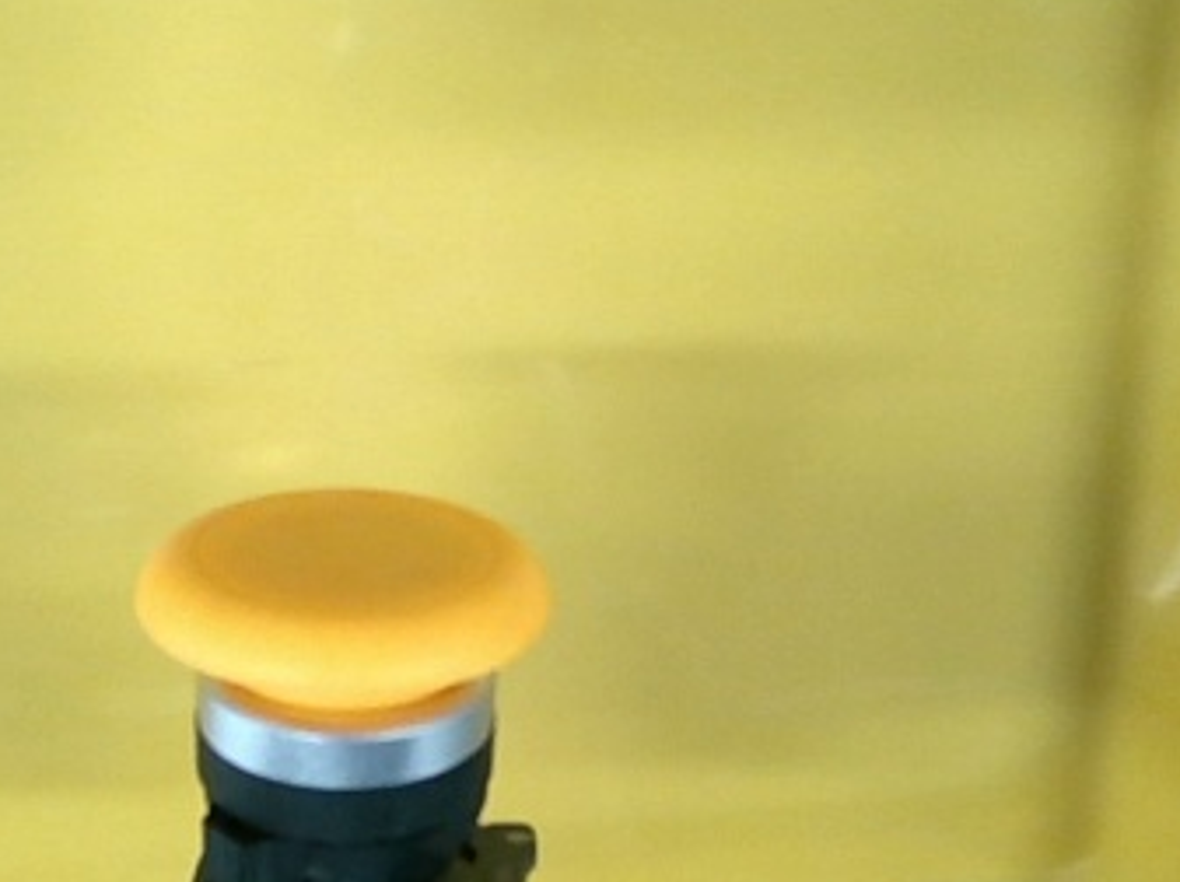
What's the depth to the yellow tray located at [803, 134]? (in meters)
0.202 m.
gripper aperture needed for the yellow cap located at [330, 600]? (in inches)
1.5 in.
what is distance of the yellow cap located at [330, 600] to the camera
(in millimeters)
124 mm.
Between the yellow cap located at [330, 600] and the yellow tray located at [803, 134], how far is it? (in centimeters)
11.9 cm.
